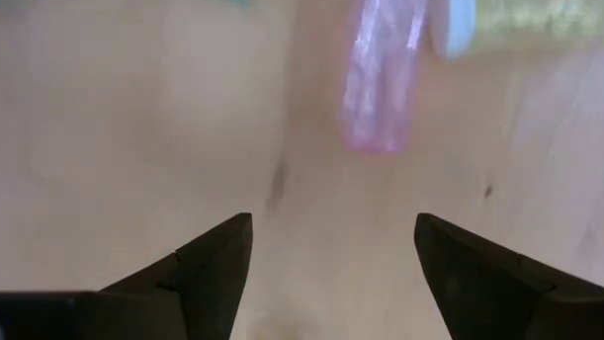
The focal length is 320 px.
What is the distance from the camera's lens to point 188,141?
0.131 m

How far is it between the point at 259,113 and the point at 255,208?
0.133 ft

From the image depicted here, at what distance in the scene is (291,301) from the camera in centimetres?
15.1

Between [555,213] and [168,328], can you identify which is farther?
[555,213]

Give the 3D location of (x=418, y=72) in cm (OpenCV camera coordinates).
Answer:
(4.6, -3.9, 12.6)

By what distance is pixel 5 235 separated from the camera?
5.45 inches

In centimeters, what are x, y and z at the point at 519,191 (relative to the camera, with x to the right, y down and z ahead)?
(9.7, 0.9, 14.0)

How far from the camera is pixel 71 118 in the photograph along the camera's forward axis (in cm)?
12.7

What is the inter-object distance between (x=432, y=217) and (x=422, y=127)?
0.049 meters

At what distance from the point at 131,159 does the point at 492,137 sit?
0.151 m

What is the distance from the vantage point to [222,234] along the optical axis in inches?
3.35

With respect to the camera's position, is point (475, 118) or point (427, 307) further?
point (427, 307)

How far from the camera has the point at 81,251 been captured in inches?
5.56

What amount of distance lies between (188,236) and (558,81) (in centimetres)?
16.8

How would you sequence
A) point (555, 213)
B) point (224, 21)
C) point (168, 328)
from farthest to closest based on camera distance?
point (555, 213) → point (224, 21) → point (168, 328)

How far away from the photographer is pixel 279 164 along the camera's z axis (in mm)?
134

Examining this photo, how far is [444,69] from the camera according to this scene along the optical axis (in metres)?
0.126

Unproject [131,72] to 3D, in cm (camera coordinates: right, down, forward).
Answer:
(-6.6, -3.8, 12.3)

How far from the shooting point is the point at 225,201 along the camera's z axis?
137 millimetres

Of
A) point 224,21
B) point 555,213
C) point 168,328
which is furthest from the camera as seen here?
point 555,213

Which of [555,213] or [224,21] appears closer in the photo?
[224,21]

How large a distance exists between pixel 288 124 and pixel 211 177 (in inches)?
1.55

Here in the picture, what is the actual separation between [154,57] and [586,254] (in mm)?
211
